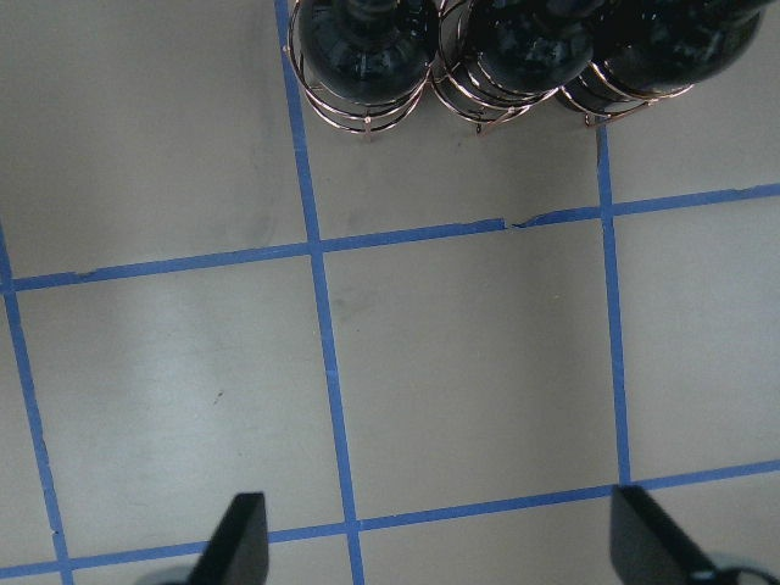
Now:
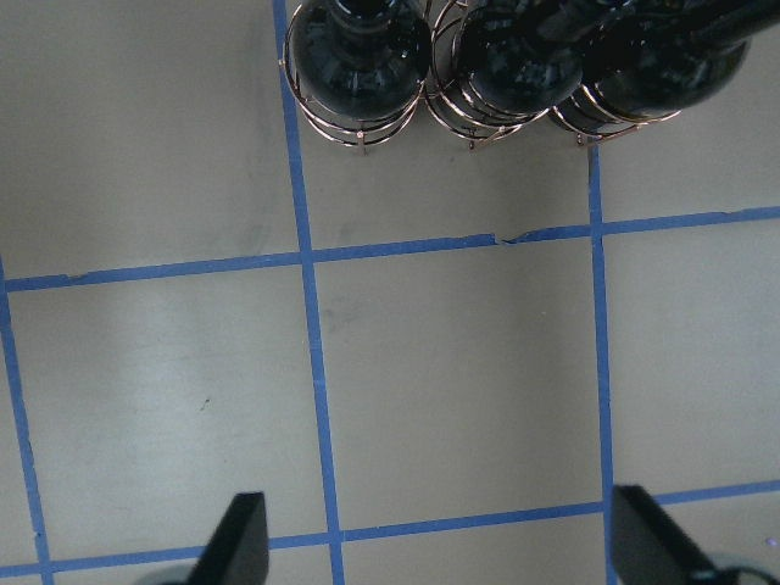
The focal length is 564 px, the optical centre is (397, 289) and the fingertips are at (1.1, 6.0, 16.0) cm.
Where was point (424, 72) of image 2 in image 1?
[432, 53]
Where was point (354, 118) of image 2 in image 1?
[361, 103]
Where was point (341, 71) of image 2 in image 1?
[349, 54]
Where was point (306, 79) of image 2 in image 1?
[313, 65]
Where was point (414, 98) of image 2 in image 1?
[421, 82]
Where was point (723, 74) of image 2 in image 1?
[736, 46]
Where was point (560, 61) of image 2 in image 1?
[570, 37]
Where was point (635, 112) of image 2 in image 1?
[646, 89]
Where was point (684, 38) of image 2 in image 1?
[697, 9]
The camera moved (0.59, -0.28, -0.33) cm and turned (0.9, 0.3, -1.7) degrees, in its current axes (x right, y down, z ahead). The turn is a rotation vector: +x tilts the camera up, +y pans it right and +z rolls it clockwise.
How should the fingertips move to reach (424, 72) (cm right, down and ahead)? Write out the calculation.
In image 1: (432, 53)
Lens distortion: small
With the camera's turn undone = (432, 53) rotated by (-0.9, -0.3, 1.7) degrees = (436, 65)
Disparity in x = 436 - 424 = 12 px
Pixels from centre = 436 - 397 = 39 px
Depth = (focal length × move right - pixels from centre × move ahead) / disparity = (564 × 0.59 - 39 × (-0.33)) / 12 = (332.76 - (-12.87)) / 12 = 345.63 / 12 = 28.8 cm
Right of the camera = (x - centre x) × depth / focal length = (424 - 397) × 28.8 / 564 = 1.4 cm
Down from the camera = (y - centre y) × depth / focal length = (72 - 289) × 28.8 / 564 = -11.1 cm
From the fingertips = (right, down, depth) - fingertips = (1.4, -11.1, 28.8) - (1.1, 6.0, 16.0) = (0.3, -17.1, 12.8) cm
Is that point where the fingertips would close? no
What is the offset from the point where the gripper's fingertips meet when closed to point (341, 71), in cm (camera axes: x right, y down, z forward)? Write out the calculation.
In image 1: (349, 54)
Lens distortion: small
With the camera's turn undone = (349, 54) rotated by (-0.9, -0.3, 1.7) degrees = (353, 63)
Disparity in x = 353 - 341 = 12 px
Pixels from centre = 353 - 397 = -44 px
Depth = (focal length × move right - pixels from centre × move ahead) / disparity = (564 × 0.59 - (-44) × (-0.33)) / 12 = (332.76 - 14.52) / 12 = 318.24 / 12 = 26.5 cm
Right of the camera = (x - centre x) × depth / focal length = (341 - 397) × 26.5 / 564 = -2.6 cm
Down from the camera = (y - centre y) × depth / focal length = (71 - 289) × 26.5 / 564 = -10.2 cm
From the fingertips = (right, down, depth) - fingertips = (-2.6, -10.2, 26.5) - (1.1, 6.0, 16.0) = (-3.7, -16.2, 10.5) cm
Is that point where the fingertips would close? no
